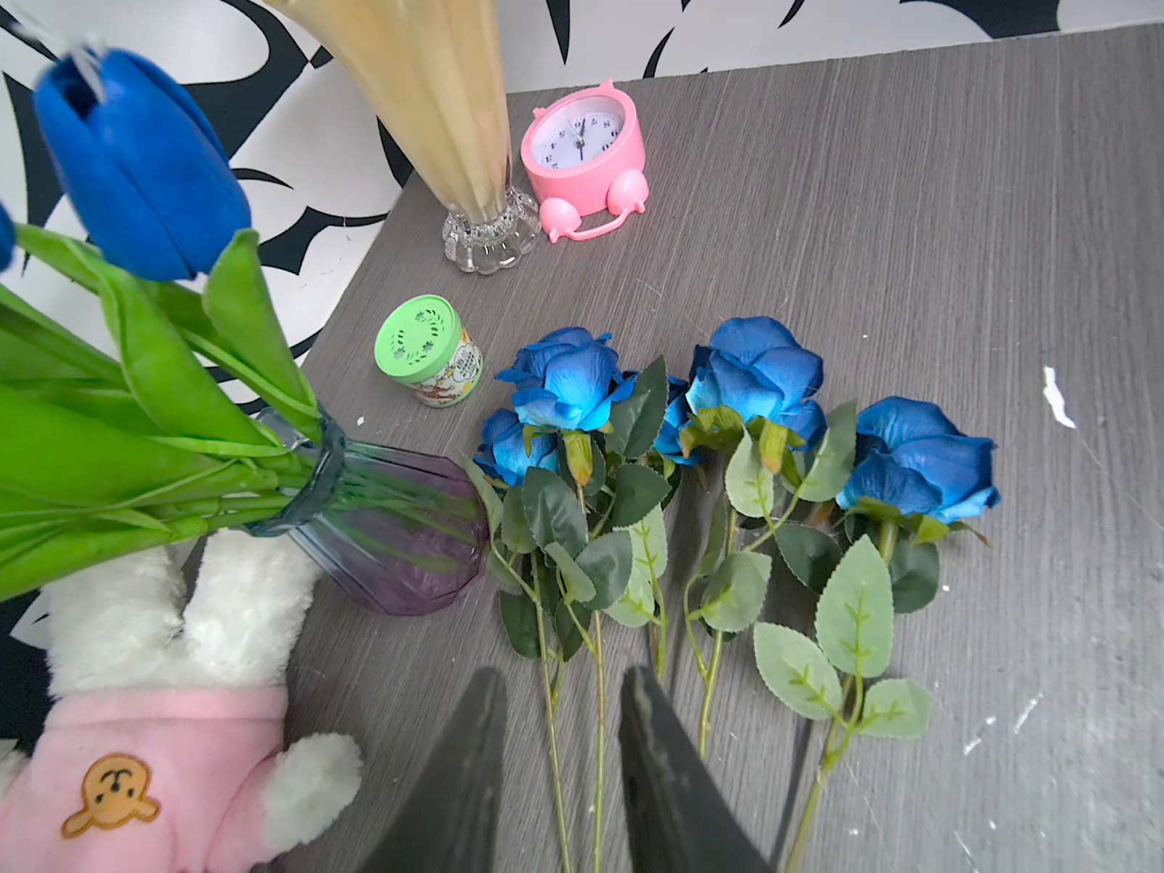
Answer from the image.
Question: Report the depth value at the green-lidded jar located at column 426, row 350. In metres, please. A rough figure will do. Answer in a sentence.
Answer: The camera is separated from the green-lidded jar located at column 426, row 350 by 0.36 metres.

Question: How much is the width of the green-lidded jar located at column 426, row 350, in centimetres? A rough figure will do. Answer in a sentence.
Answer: A grasp on the green-lidded jar located at column 426, row 350 requires a jaw opening of about 6 centimetres.

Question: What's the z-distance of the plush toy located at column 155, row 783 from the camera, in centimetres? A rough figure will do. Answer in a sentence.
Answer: The estimated depth of the plush toy located at column 155, row 783 from the camera is 25 centimetres.

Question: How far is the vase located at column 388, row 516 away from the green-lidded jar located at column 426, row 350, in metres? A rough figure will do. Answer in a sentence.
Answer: A straight line from the vase located at column 388, row 516 to the green-lidded jar located at column 426, row 350 would be 0.15 metres long.

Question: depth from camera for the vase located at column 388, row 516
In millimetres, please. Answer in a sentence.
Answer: Measured from the camera, the vase located at column 388, row 516 is 244 millimetres away.

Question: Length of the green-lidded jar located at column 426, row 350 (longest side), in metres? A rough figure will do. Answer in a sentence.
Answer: The span of the green-lidded jar located at column 426, row 350 along its longest direction is 0.08 metres.

